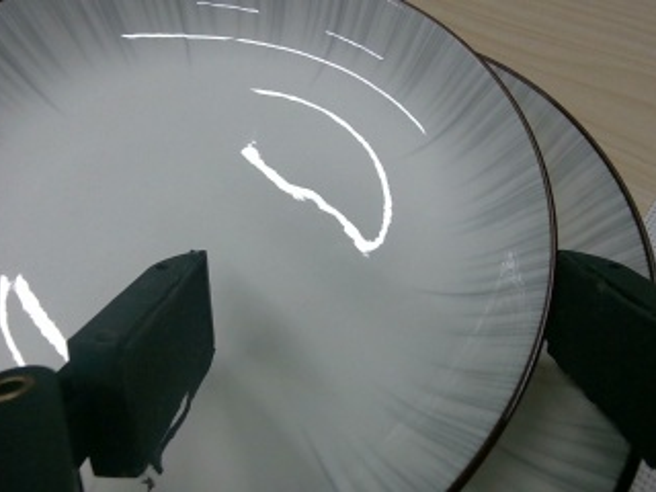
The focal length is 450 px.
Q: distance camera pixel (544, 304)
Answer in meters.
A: 0.092 metres.
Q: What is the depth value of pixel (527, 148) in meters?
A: 0.110 metres.
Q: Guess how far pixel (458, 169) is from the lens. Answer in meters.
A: 0.135 metres.
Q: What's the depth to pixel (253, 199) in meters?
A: 0.156 metres.
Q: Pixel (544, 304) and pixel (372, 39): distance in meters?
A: 0.116 metres.
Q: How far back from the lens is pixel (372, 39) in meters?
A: 0.162 metres.
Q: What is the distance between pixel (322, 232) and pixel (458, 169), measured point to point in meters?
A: 0.046 metres.
